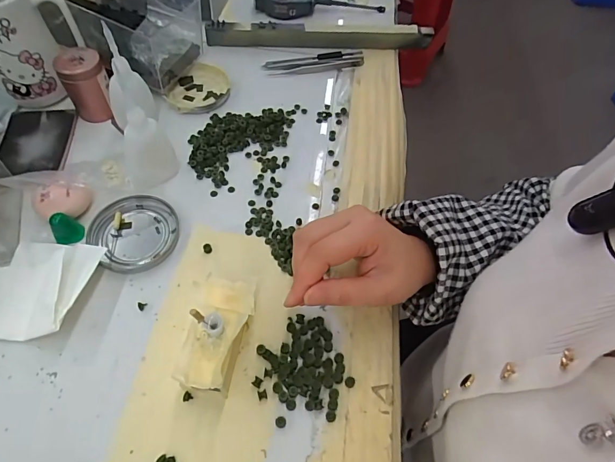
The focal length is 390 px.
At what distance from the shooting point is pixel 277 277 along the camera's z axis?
34.6 cm

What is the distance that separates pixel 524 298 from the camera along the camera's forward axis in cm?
24.9

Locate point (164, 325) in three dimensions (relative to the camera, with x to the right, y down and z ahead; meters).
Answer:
(-0.117, 0.077, 0.318)

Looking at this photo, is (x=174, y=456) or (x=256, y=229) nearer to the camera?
(x=174, y=456)

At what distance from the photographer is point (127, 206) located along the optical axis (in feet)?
1.209

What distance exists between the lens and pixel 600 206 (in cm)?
21.4

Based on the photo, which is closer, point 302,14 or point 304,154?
point 304,154

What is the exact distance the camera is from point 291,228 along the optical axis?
1.219 ft

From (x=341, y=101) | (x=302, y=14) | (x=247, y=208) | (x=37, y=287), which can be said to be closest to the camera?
(x=37, y=287)

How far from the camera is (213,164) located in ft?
1.335

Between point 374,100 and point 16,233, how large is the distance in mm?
404

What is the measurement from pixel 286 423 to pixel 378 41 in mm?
467

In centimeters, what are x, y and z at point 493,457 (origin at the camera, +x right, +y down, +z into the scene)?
(9.8, 12.0, 21.3)

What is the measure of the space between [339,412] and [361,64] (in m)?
0.413

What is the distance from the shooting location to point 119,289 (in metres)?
0.330

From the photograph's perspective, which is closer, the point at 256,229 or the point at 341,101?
the point at 256,229

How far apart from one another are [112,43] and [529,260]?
1.274 feet

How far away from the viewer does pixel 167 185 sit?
1.267 feet

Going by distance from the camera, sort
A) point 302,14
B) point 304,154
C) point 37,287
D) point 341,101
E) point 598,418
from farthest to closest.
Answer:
point 302,14 → point 341,101 → point 304,154 → point 37,287 → point 598,418

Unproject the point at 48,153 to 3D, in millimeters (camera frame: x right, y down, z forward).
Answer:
(-268, -81, 396)

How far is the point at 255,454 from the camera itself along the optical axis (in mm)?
275

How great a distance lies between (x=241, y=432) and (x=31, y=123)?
389 millimetres

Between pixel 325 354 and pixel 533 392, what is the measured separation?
148 mm
